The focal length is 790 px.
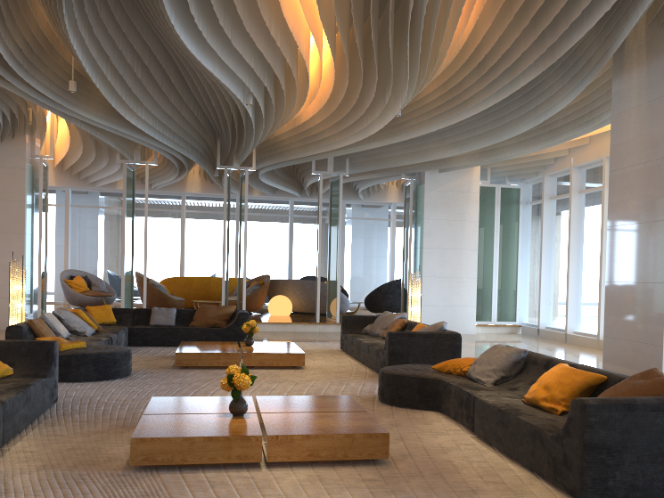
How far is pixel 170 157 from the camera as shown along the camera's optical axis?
1672 cm

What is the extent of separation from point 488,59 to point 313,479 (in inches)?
249

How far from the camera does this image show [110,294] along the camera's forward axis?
2109 centimetres

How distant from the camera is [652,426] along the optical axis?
423 centimetres

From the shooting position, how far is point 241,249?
1735 centimetres

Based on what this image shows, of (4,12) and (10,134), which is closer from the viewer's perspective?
(4,12)

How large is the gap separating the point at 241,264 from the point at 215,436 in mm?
12625

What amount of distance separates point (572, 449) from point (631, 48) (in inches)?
222

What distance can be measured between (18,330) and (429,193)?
995 centimetres

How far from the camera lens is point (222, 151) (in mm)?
18732

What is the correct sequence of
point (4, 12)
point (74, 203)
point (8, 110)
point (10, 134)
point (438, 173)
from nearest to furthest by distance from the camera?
1. point (4, 12)
2. point (8, 110)
3. point (10, 134)
4. point (438, 173)
5. point (74, 203)

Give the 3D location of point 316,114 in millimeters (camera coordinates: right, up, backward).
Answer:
(-246, 2308, -13869)

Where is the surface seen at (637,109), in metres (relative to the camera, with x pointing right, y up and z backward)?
(3.24, 1.49, -8.24)

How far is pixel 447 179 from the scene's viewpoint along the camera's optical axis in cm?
1717

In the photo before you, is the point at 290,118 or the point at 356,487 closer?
the point at 356,487

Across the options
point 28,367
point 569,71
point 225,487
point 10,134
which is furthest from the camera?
point 10,134

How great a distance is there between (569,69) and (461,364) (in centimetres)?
418

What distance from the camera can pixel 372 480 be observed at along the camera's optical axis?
15.3ft

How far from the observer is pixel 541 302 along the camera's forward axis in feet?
54.5

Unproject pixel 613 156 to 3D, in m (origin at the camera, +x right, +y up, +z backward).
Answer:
(3.16, 1.05, -8.72)

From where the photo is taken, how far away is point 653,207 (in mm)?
7826

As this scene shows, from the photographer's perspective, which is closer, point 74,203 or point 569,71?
point 569,71

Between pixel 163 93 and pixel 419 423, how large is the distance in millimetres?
8056
